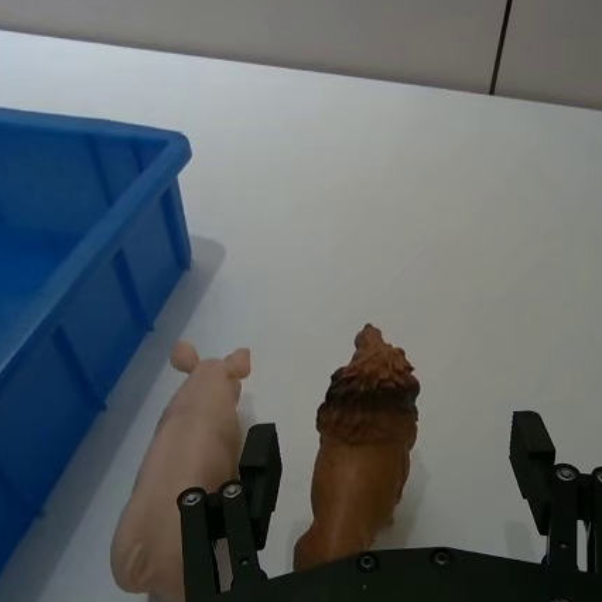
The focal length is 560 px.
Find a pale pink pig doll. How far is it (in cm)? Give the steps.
Position in the image: (194, 447)
Endpoints: (148, 591), (222, 359)
Size in pixels = √((222 − 148)² + (591 − 359)²) = 244 px
True size ≈ 8.1 cm
Distance = focal length × true size ÷ size in pixels = 560 × 8.1 ÷ 244 = 18.6 cm
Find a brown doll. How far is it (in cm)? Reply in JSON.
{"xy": [368, 417], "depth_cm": 17.5}
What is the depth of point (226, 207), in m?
0.352
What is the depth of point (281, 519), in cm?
21.2
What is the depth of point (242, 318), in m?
0.285
